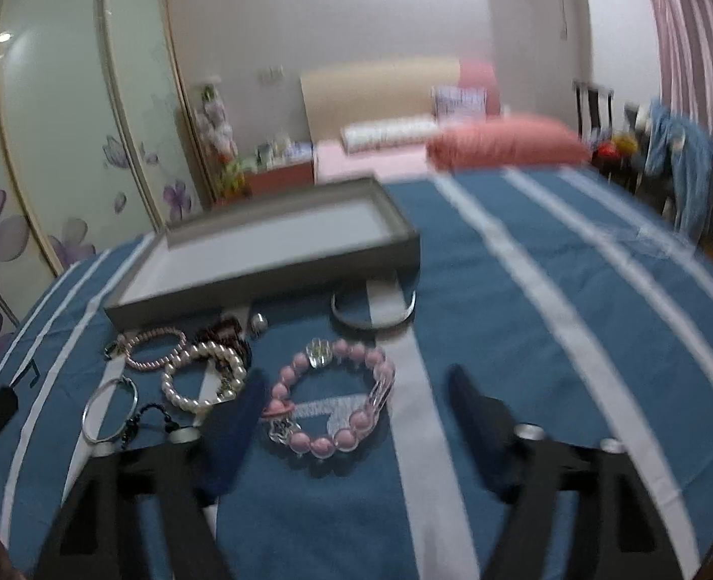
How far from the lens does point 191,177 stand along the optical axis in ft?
6.212

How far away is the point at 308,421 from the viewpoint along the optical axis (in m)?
0.172

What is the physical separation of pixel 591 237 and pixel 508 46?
255.4cm

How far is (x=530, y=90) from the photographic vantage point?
191.6 cm

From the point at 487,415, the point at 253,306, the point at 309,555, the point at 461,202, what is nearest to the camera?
the point at 487,415

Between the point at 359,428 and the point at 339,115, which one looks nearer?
the point at 359,428

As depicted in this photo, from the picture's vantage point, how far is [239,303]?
0.875 feet

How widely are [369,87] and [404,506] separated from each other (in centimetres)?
231.1

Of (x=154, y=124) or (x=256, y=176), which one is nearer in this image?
(x=154, y=124)

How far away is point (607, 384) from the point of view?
14.8cm

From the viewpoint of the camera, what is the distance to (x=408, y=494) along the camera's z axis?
0.130m

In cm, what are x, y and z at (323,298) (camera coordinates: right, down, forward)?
(-2.8, 0.7, 26.1)

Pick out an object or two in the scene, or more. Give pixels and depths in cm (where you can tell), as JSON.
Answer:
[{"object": "small ring", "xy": [258, 321]}, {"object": "thin silver hoop", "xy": [106, 409]}, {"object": "silver cuff", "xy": [373, 309], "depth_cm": 24.2}, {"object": "white pearl bracelet", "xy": [202, 375]}, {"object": "empty grey tray", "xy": [268, 271], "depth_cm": 25.2}, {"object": "large pink bead bracelet", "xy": [333, 402]}]

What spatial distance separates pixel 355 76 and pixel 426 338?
7.253 feet

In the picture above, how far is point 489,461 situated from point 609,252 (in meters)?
0.313

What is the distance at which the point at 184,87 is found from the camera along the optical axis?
168.8 centimetres

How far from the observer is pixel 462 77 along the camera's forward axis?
182.1 centimetres

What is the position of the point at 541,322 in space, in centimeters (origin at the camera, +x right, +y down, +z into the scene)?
(13.7, 2.4, 20.2)
